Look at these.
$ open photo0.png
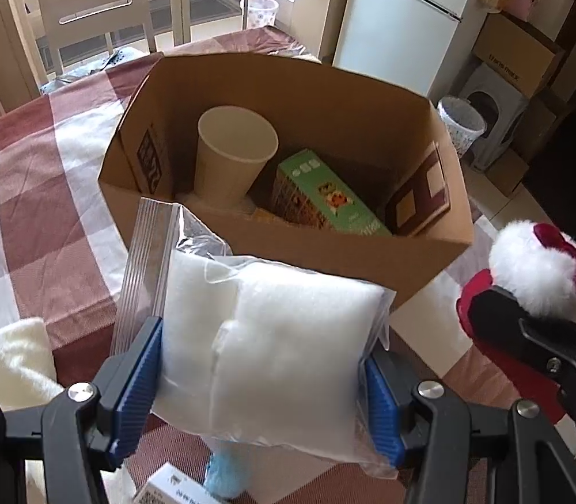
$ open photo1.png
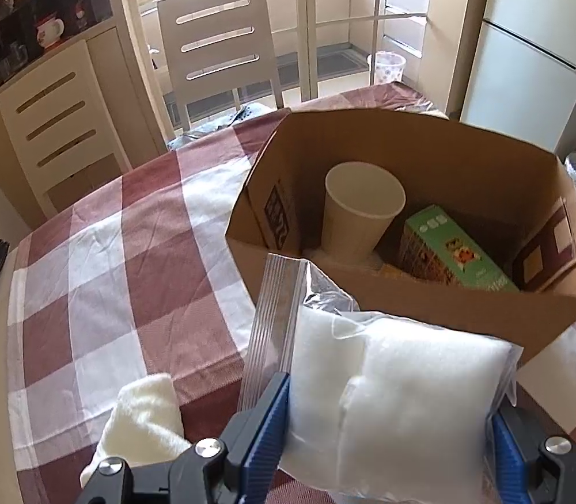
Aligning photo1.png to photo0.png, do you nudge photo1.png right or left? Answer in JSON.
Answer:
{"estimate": "left"}
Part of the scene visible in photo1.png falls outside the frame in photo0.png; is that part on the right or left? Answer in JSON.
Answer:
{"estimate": "left"}
